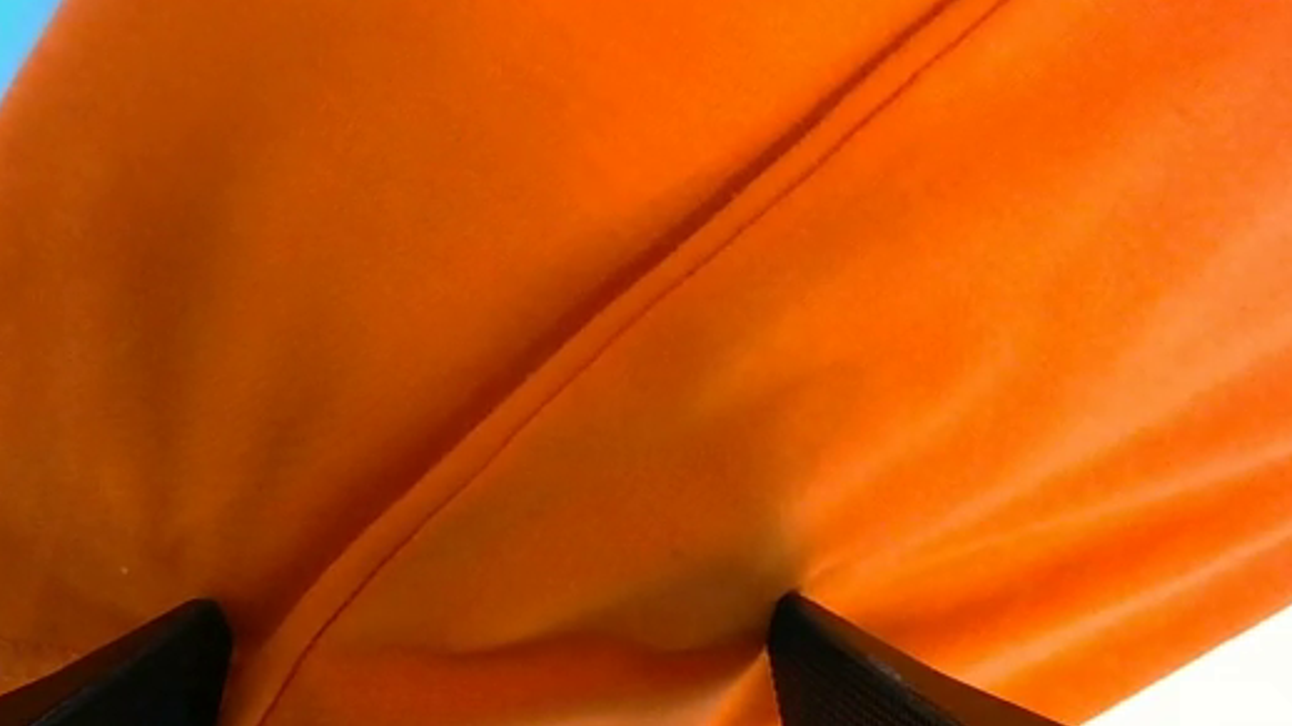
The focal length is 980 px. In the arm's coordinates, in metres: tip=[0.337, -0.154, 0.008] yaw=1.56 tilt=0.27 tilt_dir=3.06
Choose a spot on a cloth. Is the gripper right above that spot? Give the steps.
Cloth: pixel (527, 382)
Going straight down, the gripper lands at: (496, 609)
Offset right in the image ≈ 0.004 m
Offset up in the image ≈ 0.042 m
Image right, in the arm's axes = (cos(yaw), sin(yaw)) = (cos(1.56), sin(1.56)) = (0.011, 1.000)
Image up, in the arm's axes = (-sin(yaw), cos(yaw)) = (-1.000, 0.011)
Move = offset right × image right + offset up × image up = 0.004 × (0.011, 1.000) + 0.042 × (-1.000, 0.011) = (-0.042, 0.004) m
New position = tip + move = (0.337, -0.154) + (-0.042, 0.004) = (0.295, -0.150) m
Distance to move = √((-0.042)² + 0.004²) = 0.042 m
Lined up (within 0.02 m)? 0.042 ≥ 0.02, so no
